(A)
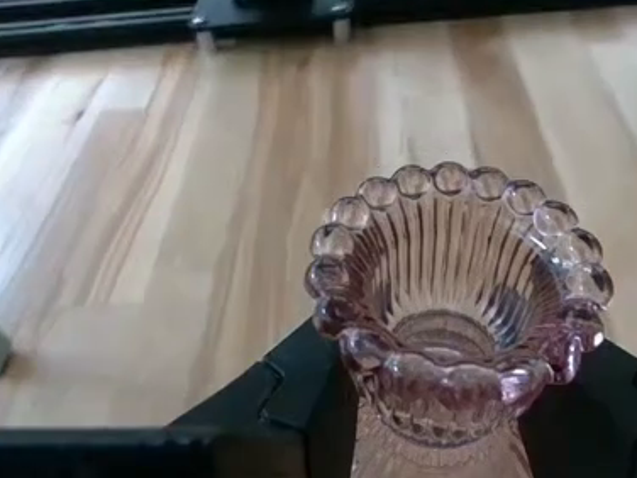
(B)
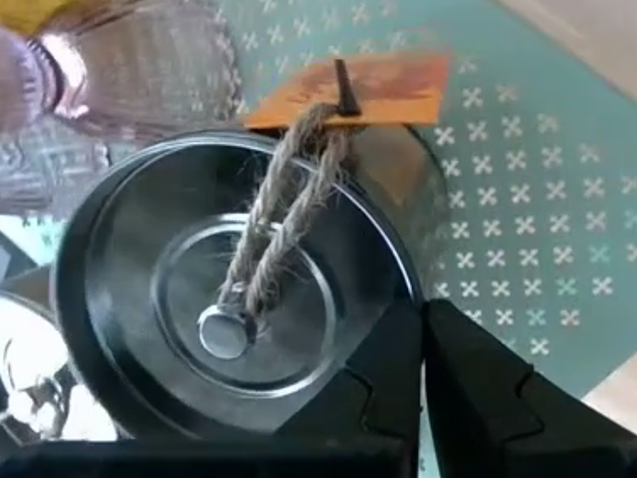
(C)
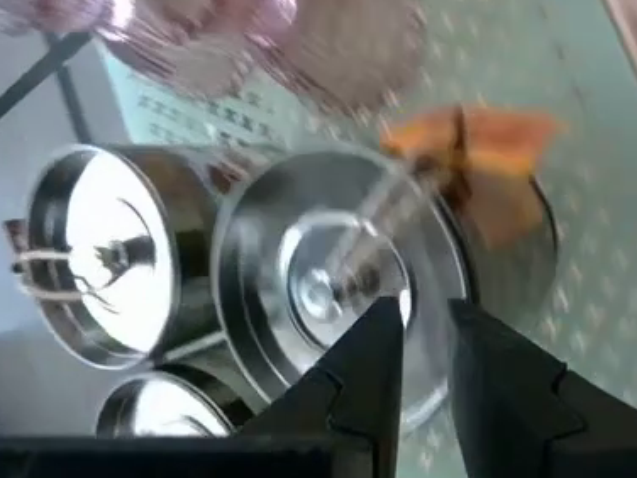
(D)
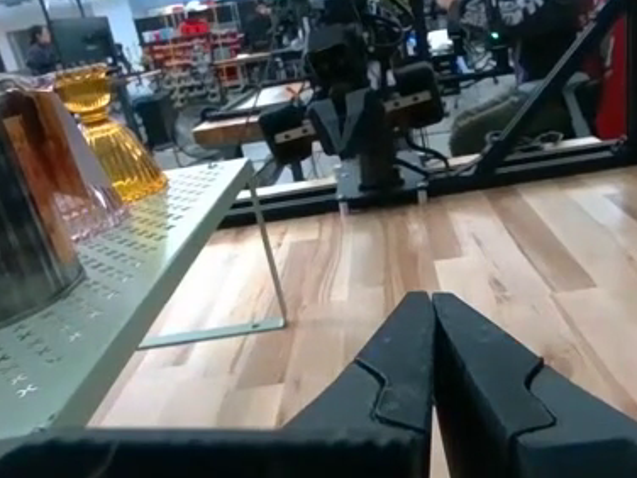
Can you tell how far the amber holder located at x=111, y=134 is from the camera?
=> approx. 40.4 centimetres
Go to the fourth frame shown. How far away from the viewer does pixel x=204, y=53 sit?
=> approx. 383.5 centimetres
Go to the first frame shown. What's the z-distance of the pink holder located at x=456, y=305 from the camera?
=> approx. 9.4 centimetres
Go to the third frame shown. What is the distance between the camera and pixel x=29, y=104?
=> approx. 188.0 centimetres
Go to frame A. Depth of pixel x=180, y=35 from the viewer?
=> approx. 47.4 centimetres
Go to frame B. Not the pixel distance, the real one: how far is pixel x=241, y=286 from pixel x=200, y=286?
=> approx. 2.0 centimetres
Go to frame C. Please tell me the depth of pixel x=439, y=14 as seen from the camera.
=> approx. 20.3 centimetres
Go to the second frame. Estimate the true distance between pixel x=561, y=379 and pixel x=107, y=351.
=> approx. 14.8 centimetres
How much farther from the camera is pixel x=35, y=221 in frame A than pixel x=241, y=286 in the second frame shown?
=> 23.9 centimetres
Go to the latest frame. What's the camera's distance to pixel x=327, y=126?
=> approx. 54.6 centimetres
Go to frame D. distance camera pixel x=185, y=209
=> approx. 34.8 centimetres
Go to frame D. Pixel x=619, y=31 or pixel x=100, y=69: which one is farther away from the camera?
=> pixel x=619, y=31
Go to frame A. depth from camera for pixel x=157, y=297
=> approx. 28.9 centimetres
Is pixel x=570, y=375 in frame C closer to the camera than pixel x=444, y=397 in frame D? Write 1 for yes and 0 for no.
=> 1
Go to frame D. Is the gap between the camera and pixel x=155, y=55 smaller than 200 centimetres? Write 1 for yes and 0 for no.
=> 0
